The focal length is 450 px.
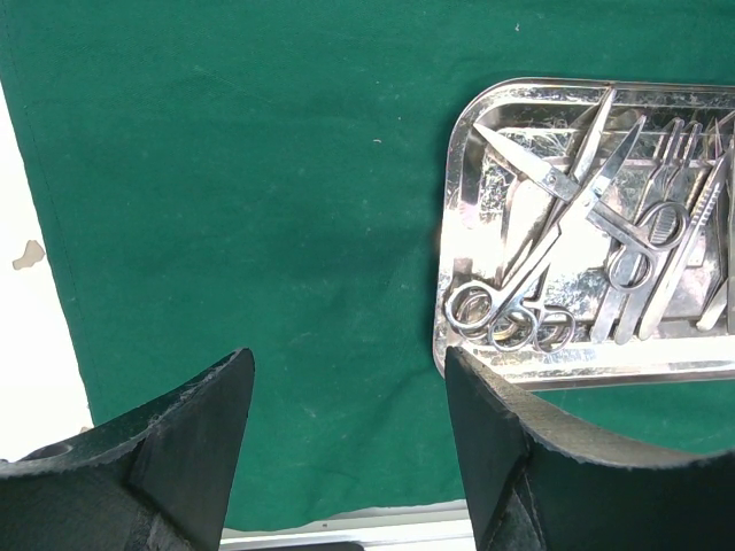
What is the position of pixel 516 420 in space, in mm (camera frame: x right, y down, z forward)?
(27, 27, 85)

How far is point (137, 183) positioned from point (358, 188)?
4.03 inches

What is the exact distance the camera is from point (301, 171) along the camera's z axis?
0.210 metres

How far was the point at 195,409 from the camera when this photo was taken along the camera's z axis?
9.6cm

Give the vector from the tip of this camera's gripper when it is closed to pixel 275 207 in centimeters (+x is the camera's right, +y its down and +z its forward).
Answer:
(-4.0, -5.9, 6.6)

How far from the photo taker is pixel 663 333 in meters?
0.266

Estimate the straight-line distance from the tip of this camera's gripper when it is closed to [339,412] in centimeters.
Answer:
12.0

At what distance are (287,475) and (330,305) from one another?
11.2 centimetres

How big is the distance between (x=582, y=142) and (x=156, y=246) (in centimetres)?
21.6

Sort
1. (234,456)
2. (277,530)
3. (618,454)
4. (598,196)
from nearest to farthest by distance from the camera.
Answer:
(618,454) < (234,456) < (598,196) < (277,530)

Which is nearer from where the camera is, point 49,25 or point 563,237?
point 49,25

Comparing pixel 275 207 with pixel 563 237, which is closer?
pixel 275 207

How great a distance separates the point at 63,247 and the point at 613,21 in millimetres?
279

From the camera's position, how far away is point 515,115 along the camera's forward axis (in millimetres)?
213

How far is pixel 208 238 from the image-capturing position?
0.216 meters

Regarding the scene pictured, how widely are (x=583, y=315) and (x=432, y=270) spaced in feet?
0.313

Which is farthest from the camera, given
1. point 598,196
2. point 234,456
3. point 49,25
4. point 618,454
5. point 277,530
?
point 277,530

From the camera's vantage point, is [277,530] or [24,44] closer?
[24,44]

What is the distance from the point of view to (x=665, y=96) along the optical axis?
0.714 ft

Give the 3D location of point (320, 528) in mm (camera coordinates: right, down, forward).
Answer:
(-36, 167, 297)

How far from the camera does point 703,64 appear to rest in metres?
0.214

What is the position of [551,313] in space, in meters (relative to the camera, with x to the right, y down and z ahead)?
(0.099, 0.020, 0.251)

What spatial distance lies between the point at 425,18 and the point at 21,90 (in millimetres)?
175

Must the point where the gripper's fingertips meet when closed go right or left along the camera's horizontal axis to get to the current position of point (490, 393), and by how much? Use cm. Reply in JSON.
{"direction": "right", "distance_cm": 3.4}

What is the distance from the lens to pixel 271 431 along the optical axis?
0.255m

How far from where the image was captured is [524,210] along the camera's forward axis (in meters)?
0.230

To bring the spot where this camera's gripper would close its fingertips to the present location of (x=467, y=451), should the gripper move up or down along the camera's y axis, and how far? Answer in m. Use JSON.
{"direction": "down", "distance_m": 0.022}
